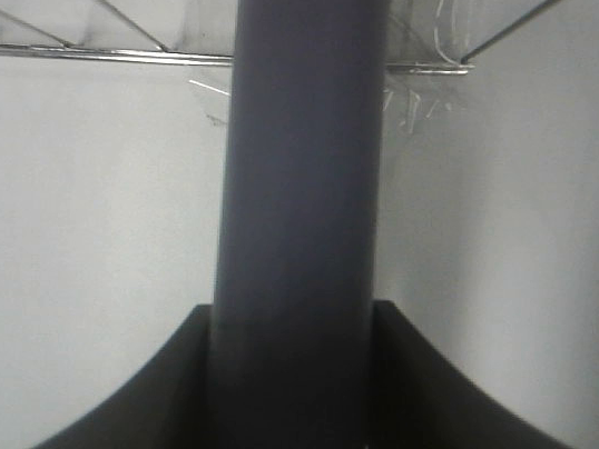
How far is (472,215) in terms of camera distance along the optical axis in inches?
8.33

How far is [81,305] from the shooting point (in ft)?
0.74

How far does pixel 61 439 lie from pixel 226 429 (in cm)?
3.2

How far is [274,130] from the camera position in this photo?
0.327 ft

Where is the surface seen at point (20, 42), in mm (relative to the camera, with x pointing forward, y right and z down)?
(205, -104, -68)

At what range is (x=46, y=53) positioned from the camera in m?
0.20

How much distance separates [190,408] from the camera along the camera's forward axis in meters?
0.09

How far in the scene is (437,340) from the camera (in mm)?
223

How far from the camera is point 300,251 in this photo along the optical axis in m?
0.10

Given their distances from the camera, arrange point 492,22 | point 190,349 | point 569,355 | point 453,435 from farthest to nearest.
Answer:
point 569,355
point 492,22
point 190,349
point 453,435

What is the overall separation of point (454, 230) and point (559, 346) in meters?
0.06

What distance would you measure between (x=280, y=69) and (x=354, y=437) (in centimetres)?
6.6

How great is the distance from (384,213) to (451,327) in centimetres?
5.2

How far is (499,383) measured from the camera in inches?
8.87

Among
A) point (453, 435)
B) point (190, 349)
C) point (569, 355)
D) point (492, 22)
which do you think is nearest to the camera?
point (453, 435)

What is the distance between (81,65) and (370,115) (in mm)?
144

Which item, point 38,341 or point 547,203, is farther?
point 38,341

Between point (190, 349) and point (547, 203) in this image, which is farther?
point (547, 203)

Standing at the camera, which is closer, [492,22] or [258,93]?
[258,93]

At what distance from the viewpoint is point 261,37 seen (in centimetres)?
10.4

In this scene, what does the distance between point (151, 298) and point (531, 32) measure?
17.3 centimetres

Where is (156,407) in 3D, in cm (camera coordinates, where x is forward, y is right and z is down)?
(7.8, -2.0, 2.5)

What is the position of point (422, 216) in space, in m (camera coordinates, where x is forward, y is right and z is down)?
(0.212, 0.047, -0.003)
